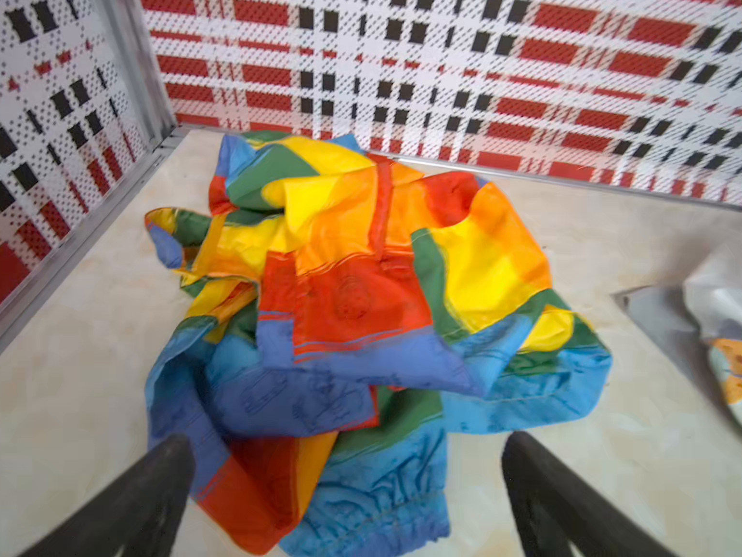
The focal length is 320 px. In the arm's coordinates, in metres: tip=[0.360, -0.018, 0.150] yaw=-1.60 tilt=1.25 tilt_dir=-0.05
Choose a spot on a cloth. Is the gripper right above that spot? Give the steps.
Cloth: pixel (367, 278)
Where the gripper would land: (329, 532)
Offset right in the picture: about 0.017 m
Offset up in the picture: about 0.107 m
Picture right, in the arm's axes = (cos(yaw), sin(yaw)) = (cos(-1.60), sin(-1.60)) = (-0.029, -1.000)
Picture up, in the arm's axes = (-sin(yaw), cos(yaw)) = (1.000, -0.029)
Move = offset right * picture right + offset up * picture up = 0.017 * (-0.029, -1.000) + 0.107 * (1.000, -0.029) = (0.107, -0.020) m
New position = tip + move = (0.360, -0.018) + (0.107, -0.020) = (0.467, -0.038) m
Length of the move = sqrt(0.107^2 + (-0.020)^2) = 0.109 m
Lined up (within 0.02 m)? 0.109 >= 0.02, so no
